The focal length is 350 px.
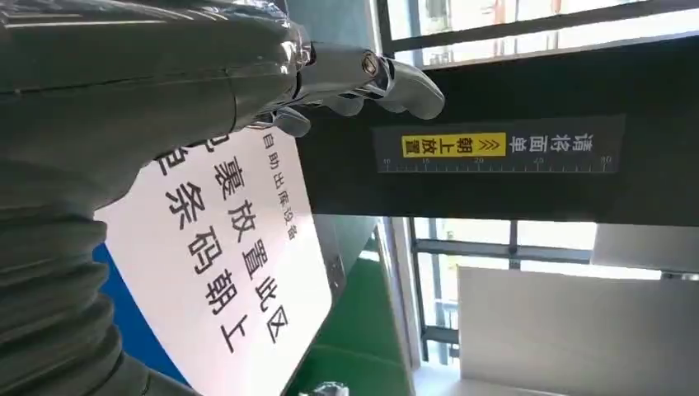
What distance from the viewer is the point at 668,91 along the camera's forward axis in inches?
9.80

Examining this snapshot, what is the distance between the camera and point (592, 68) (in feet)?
0.856

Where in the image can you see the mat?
(248, 273)

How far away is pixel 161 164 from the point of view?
9.29 inches

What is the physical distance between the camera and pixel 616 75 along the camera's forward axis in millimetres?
257
